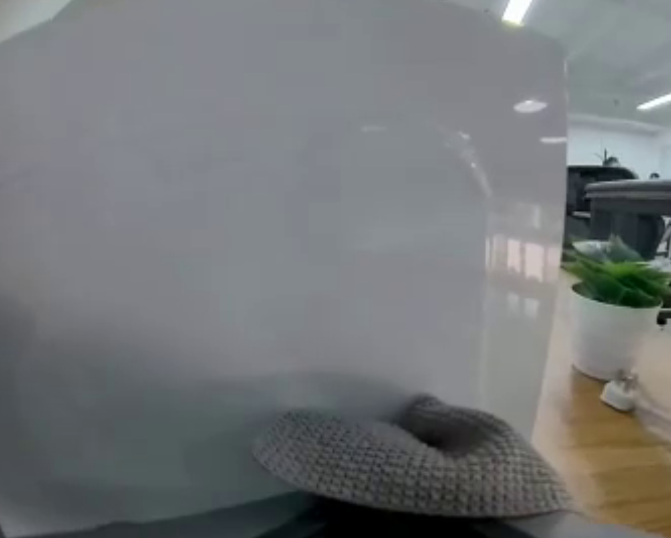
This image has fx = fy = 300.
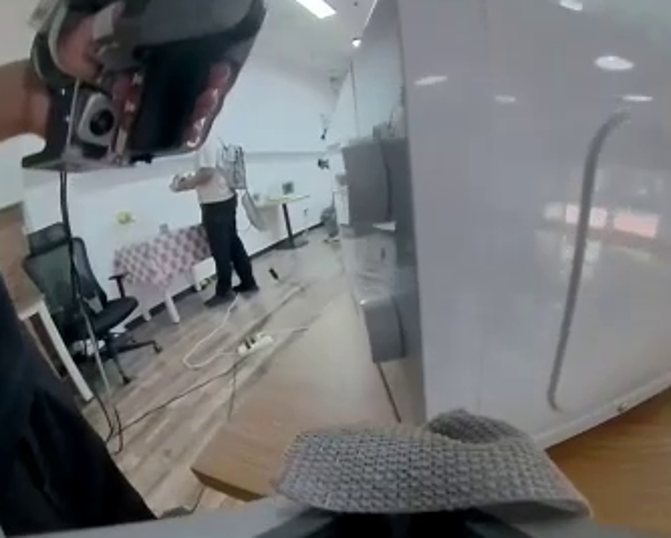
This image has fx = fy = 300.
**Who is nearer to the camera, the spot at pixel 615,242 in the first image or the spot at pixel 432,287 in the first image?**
the spot at pixel 432,287 in the first image

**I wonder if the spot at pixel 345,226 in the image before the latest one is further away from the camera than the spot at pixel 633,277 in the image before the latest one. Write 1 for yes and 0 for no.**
0

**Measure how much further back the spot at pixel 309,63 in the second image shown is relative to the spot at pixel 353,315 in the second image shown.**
465.3 centimeters

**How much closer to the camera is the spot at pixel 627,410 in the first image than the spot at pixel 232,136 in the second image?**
390.6 centimeters

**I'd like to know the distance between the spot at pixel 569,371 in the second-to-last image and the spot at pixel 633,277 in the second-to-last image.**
14.3 centimeters

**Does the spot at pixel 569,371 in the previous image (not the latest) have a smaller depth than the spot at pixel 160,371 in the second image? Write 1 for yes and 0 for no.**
1

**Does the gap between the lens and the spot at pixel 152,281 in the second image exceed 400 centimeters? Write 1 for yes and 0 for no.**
0

